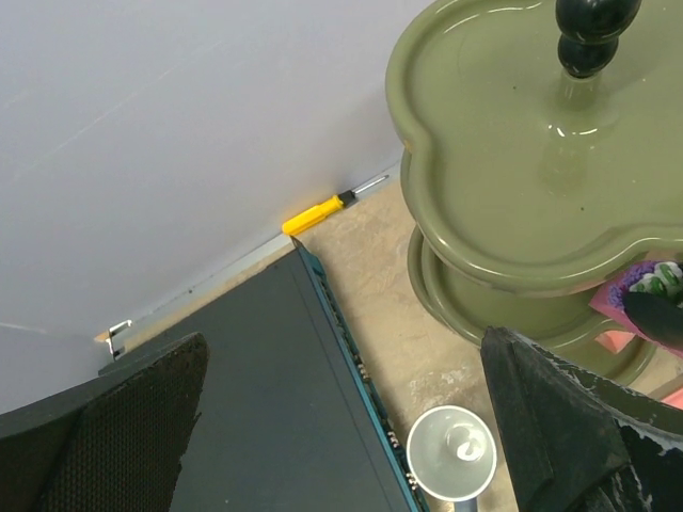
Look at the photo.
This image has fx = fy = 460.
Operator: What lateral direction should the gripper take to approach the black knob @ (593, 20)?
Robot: Right.
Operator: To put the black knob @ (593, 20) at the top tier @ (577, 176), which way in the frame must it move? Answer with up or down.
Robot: Down.
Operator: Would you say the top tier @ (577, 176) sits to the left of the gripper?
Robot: No.
